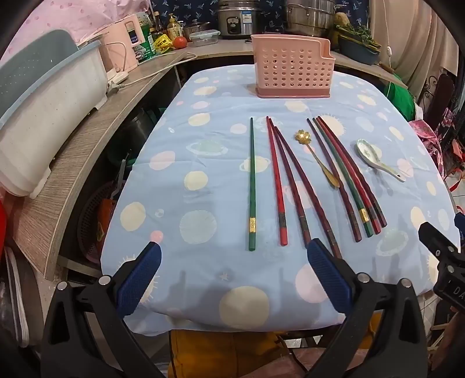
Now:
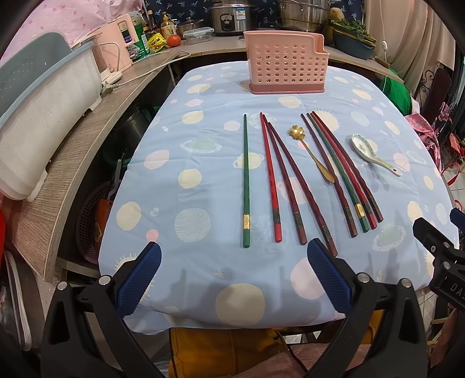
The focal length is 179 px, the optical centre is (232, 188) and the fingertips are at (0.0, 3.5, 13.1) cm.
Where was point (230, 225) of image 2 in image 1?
[235, 227]
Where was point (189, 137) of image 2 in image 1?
[195, 139]
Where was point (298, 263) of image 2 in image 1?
[303, 267]
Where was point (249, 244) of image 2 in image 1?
[255, 247]
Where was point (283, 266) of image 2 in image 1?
[283, 267]
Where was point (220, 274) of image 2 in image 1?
[225, 277]
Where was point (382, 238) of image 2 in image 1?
[385, 243]
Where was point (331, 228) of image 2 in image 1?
[336, 233]
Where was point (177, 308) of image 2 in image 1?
[180, 310]
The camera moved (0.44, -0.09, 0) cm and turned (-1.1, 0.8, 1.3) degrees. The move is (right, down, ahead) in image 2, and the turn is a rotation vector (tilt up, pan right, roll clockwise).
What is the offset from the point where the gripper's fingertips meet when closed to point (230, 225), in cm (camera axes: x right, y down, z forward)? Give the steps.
Match in image 1: (235, 227)
Lens distortion: small
Corrected for the turn = (235, 227) rotated by (1.1, -0.8, -1.3) degrees = (233, 223)
Parallax in x = 233 - 230 = 3 px, too small to triangulate
Depth ≈ 20.9 cm
Right of the camera = (x - centre x) * depth / focal length = (230 - 232) * 20.9 / 179 = -0.2 cm
Down from the camera = (y - centre y) * depth / focal length = (225 - 188) * 20.9 / 179 = 4.3 cm
From the fingertips = (right, down, depth) - fingertips = (-0.2, 4.3, 20.9) - (0.0, 3.5, 13.1) = (-0.2, 0.8, 7.8) cm
Is that point where the fingertips would close? no
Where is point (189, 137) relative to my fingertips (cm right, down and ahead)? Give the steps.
Match in image 1: (195, 139)
Lens distortion: small
Corrected for the turn = (195, 139) rotated by (1.1, -0.8, -1.3) degrees = (191, 136)
Parallax in x = 191 - 189 = 2 px, too small to triangulate
Depth ≈ 30.0 cm
Right of the camera ≈ -7.6 cm
Down from the camera ≈ -9.0 cm
From the fingertips = (right, down, depth) - fingertips = (-7.6, -9.0, 30.0) - (0.0, 3.5, 13.1) = (-7.6, -12.5, 16.9) cm
Is that point where the fingertips would close? no
